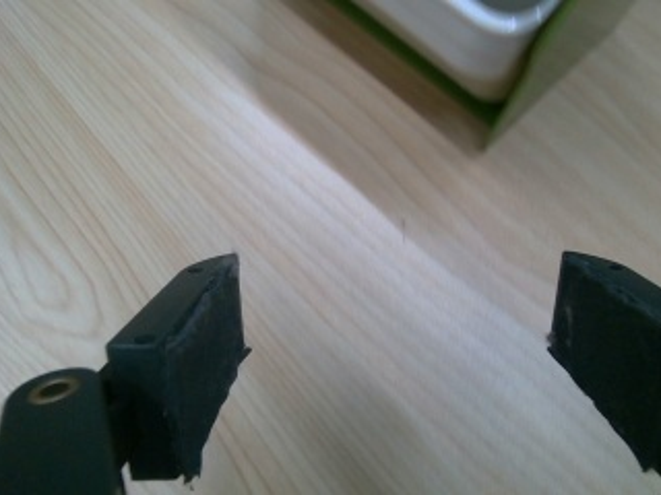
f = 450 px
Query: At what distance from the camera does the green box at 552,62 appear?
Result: 217 millimetres
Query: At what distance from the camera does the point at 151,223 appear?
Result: 160 millimetres
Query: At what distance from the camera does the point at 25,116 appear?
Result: 174 millimetres
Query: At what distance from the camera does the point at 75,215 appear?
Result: 159 millimetres
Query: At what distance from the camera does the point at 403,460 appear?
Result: 135 millimetres
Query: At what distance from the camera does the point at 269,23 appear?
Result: 208 millimetres
